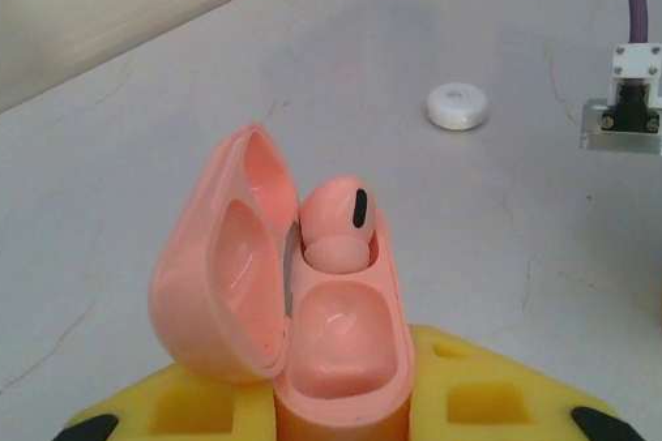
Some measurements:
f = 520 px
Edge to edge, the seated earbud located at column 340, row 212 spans 1.4 cm.
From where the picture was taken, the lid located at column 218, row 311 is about 6.2 cm away.
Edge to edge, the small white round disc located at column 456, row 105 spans 4.6 cm.
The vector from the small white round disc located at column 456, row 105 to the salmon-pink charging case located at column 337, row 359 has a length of 35.1 cm.
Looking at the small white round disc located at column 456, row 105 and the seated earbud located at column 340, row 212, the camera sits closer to the seated earbud.
